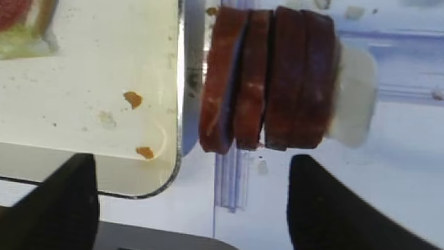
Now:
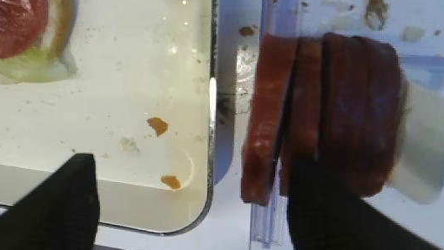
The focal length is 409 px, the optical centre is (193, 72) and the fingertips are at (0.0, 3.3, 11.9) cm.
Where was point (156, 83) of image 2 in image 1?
[131, 59]
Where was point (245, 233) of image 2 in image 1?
[209, 199]
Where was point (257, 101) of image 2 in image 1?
[212, 56]
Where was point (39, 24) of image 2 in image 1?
[24, 2]
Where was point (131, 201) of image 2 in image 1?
[108, 170]
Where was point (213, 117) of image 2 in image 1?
[182, 88]
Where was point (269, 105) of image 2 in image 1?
[222, 60]
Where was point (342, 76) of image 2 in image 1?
[284, 37]
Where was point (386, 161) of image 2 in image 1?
[323, 112]
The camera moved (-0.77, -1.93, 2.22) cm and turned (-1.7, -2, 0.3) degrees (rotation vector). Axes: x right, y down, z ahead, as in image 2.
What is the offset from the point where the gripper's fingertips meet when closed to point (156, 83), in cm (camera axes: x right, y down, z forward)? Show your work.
Match in image 1: (131, 59)
Lens distortion: small
Without the rotation = (131, 59) rotated by (1.7, 2, -0.3) degrees = (145, 47)
Shift in y = 47 - 83 = -36 px
Pixels from centre = 47 - 72 = -25 px
Depth = (focal length * move down - pixels from centre * move ahead) / shift = (409 * (-1.93) - (-25) * 2.22) / (-36) = (-789.37 - (-55.5)) / (-36) = -733.87 / (-36) = 20.4 cm
Right of the camera = (x - centre x) * depth / focal length = (156 - 193) * 20.4 / 409 = -1.8 cm
Down from the camera = (y - centre y) * depth / focal length = (83 - 72) * 20.4 / 409 = 0.5 cm
Offset = (right, down, depth) - fingertips = (-1.8, 0.5, 20.4) - (0.0, 3.3, 11.9) = (-1.8, -2.8, 8.5) cm
Would closing now pinch that exact spot? no
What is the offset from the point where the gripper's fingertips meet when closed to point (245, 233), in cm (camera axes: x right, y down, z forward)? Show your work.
Match in image 1: (209, 199)
Lens distortion: small
Without the rotation = (209, 199) rotated by (1.7, 2, -0.3) degrees = (224, 186)
Shift in y = 186 - 233 = -47 px
Pixels from centre = 186 - 72 = 114 px
Depth = (focal length * move down - pixels from centre * move ahead) / shift = (409 * (-1.93) - 114 * 2.22) / (-47) = (-789.37 - 253.08) / (-47) = -1042.45 / (-47) = 22.2 cm
Right of the camera = (x - centre x) * depth / focal length = (245 - 193) * 22.2 / 409 = 2.8 cm
Down from the camera = (y - centre y) * depth / focal length = (233 - 72) * 22.2 / 409 = 8.7 cm
Offset = (right, down, depth) - fingertips = (2.8, 8.7, 22.2) - (0.0, 3.3, 11.9) = (2.8, 5.4, 10.3) cm
Would closing now pinch that exact spot? no
